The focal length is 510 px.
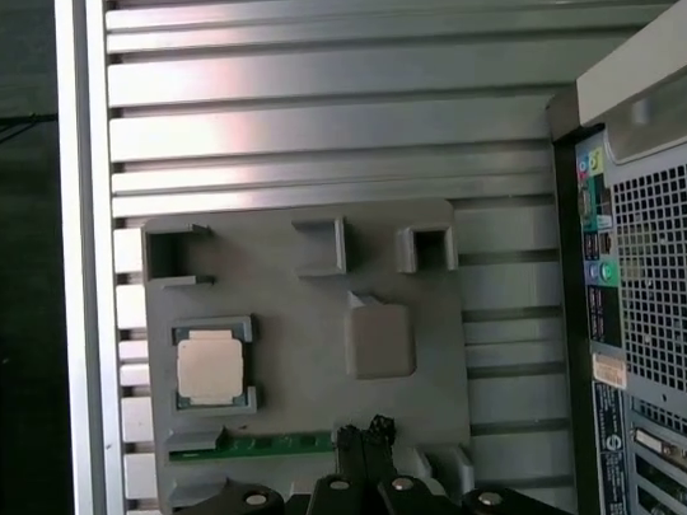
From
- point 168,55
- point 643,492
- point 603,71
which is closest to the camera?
point 603,71

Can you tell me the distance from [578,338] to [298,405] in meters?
0.195

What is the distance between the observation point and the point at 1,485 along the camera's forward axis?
117.5cm

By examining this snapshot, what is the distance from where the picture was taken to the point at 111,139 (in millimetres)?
358

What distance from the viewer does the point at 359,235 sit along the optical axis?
35.2cm

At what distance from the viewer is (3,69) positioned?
120.8 cm

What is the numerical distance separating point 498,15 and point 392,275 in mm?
201

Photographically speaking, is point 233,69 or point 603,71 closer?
point 603,71

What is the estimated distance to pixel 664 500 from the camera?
0.973ft

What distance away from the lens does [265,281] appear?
34.9 centimetres

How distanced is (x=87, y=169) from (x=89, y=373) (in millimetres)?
146

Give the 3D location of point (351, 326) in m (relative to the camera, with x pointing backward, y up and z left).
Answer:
(-0.211, -0.029, -0.003)

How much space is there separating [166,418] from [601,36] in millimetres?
410

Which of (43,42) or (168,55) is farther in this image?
(43,42)

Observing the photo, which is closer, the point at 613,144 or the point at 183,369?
the point at 613,144

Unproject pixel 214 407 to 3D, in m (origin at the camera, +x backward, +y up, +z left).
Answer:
(-0.335, -0.100, 0.086)

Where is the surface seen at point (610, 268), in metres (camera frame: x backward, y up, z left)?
(-0.313, -0.007, -0.164)

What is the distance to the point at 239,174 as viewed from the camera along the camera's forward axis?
1.172 ft

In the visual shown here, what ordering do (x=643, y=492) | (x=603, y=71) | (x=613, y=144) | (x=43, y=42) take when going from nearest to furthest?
(x=603, y=71), (x=613, y=144), (x=643, y=492), (x=43, y=42)

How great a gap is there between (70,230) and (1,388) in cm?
108.7

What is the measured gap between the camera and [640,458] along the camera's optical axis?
32.2 cm

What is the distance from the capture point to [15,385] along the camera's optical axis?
117.9 cm

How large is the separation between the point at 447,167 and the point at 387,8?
0.123 meters
